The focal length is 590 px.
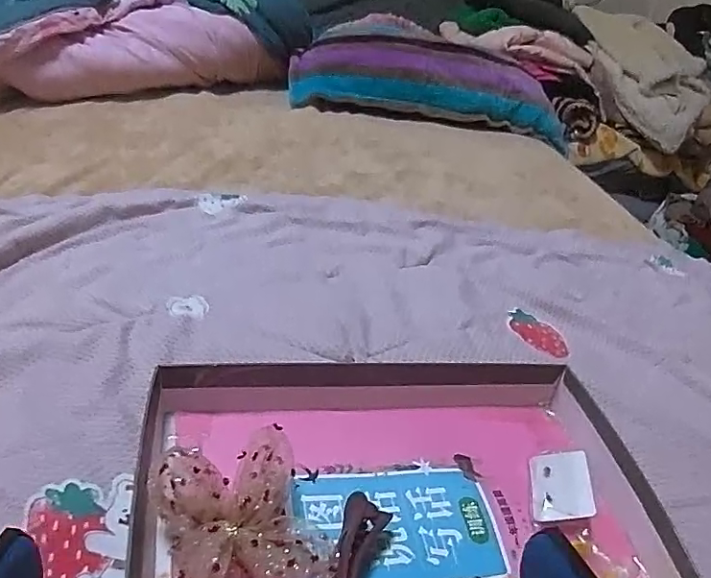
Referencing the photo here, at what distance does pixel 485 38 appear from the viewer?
1.632 m

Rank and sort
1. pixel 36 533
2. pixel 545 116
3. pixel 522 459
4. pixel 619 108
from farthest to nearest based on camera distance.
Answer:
pixel 619 108 → pixel 545 116 → pixel 522 459 → pixel 36 533

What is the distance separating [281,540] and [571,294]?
1.444 ft

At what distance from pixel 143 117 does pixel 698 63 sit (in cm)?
177.0

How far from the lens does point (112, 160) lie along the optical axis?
799 mm

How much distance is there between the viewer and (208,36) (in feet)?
3.815

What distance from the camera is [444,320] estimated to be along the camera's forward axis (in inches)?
20.20

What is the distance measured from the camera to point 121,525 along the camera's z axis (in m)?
0.286

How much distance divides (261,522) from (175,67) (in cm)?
111.0

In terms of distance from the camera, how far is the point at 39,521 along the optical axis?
0.882 ft

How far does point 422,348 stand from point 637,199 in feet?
5.058

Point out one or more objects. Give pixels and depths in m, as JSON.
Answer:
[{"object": "earring card", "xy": [562, 482], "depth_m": 0.351}, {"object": "purple blanket", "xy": [183, 264], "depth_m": 0.525}, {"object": "folded quilt", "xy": [106, 34], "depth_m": 1.093}, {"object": "sparkly bow", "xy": [246, 528], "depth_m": 0.281}, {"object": "shallow box", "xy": [625, 470], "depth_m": 0.351}]

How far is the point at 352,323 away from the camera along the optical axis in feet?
1.600

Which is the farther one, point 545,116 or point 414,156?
point 545,116

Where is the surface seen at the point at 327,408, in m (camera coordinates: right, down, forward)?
(-0.018, 0.081, 0.396)

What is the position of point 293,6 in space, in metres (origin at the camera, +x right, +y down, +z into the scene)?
(-0.123, -0.655, 1.249)

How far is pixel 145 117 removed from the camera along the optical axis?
1013 millimetres

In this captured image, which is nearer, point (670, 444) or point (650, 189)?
point (670, 444)
